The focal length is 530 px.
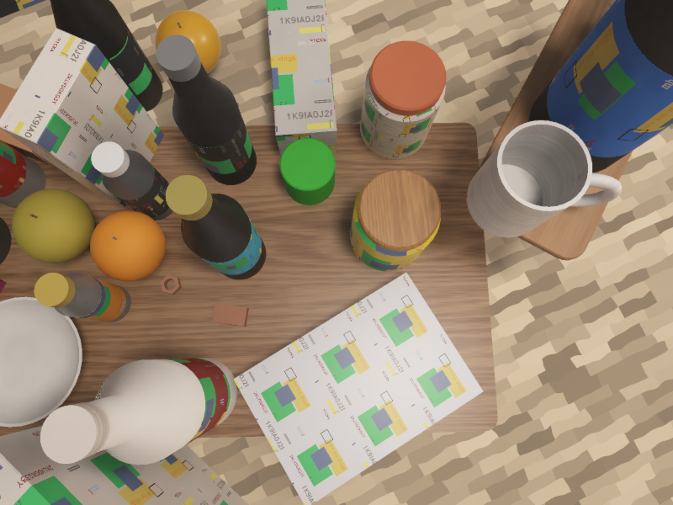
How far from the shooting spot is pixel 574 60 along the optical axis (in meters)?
0.38

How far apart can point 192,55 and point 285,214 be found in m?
0.24

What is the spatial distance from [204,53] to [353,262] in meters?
0.29

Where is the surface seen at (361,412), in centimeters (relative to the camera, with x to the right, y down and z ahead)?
(2.6, 16.8, 55.3)

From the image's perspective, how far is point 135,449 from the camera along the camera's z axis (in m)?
0.36

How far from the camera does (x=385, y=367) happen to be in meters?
0.56

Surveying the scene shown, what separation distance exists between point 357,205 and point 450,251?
0.16 m

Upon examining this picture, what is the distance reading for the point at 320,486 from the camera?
53.9 centimetres

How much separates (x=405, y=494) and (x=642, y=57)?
18.16 inches

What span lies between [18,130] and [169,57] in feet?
0.48

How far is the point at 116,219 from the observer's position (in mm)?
547

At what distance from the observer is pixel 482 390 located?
0.56 metres

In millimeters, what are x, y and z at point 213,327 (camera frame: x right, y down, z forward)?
(-138, 85, 592)

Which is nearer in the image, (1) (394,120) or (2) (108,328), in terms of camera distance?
(1) (394,120)

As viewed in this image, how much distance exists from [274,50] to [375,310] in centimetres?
30.8

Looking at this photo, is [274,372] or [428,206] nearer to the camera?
[428,206]

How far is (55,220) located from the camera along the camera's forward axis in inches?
21.25

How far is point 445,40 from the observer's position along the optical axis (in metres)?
0.66

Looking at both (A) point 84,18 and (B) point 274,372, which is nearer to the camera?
(A) point 84,18

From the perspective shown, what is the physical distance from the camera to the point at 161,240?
0.57 metres

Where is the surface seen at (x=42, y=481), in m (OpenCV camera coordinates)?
(-0.180, 0.140, 0.323)
